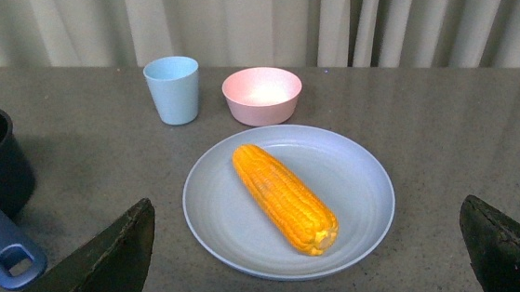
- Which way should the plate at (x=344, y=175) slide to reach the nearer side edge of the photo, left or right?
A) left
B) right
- B
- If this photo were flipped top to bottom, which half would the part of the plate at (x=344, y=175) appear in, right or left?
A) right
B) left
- A
